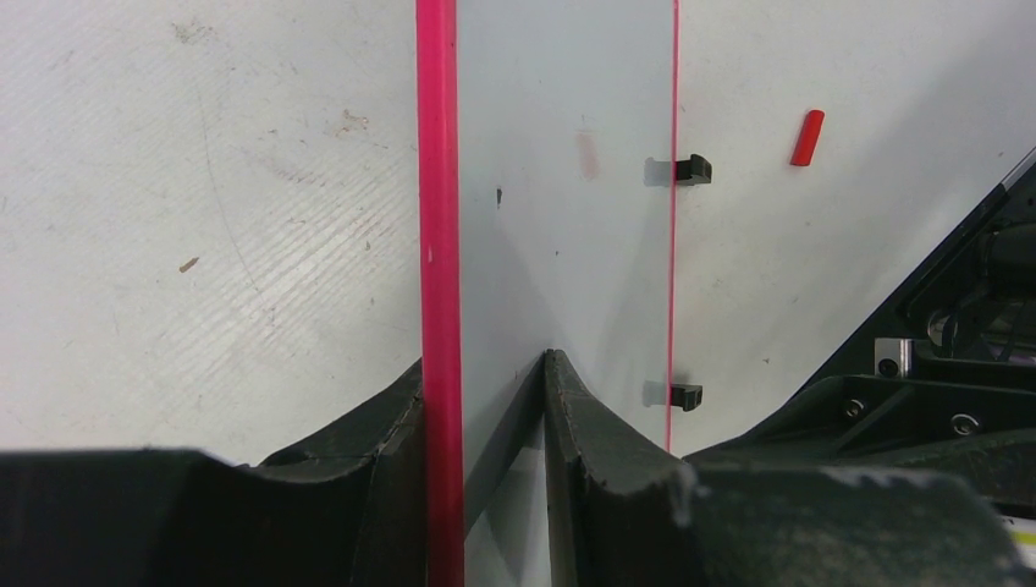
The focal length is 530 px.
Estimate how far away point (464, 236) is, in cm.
10.4
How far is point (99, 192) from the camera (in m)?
0.288
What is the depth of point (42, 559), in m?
0.030
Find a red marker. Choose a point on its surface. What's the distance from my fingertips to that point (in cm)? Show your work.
Where the fingertips would meet: at (496, 360), depth ≈ 14.9 cm
Red marker: at (814, 116), depth ≈ 37.8 cm
Ahead = object depth - fingertip depth = 37.8 - 14.9 = 22.9 cm
Right of the fingertips ≈ 22.1 cm
Down from the fingertips ≈ -14.9 cm
Distance = √(ahead² + right² + down²) = √(22.9² + 22.1² + (-14.9)²) = 35.1 cm
